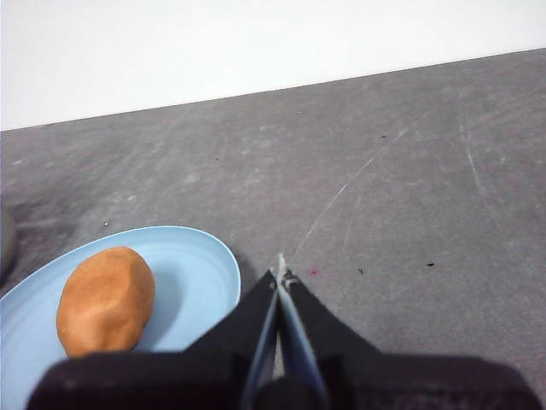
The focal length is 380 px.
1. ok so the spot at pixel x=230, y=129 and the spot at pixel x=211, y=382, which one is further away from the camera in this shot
The spot at pixel x=230, y=129 is farther.
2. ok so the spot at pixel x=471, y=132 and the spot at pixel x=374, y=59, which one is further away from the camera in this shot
The spot at pixel x=374, y=59 is farther.
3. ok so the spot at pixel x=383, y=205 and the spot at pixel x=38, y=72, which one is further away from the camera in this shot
The spot at pixel x=38, y=72 is farther.
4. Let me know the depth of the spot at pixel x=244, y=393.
6.9 cm or so.
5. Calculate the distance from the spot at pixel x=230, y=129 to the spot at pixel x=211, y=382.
That's roughly 58.4 cm.
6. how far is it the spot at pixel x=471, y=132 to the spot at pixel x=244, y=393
That's roughly 47.9 cm.
